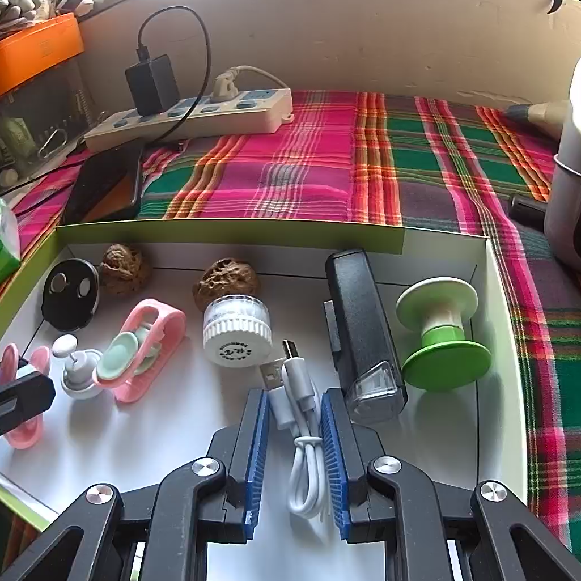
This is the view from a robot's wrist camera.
- If I'm looking through this camera, how far away is the white cap near (235, 323)?
- 126 mm
- Hey, how wide's the white cap near (235, 323)?
- 25 mm
- Work out how far the pink clip near (169, 329) is from the camera's viewpoint.
- 147 mm
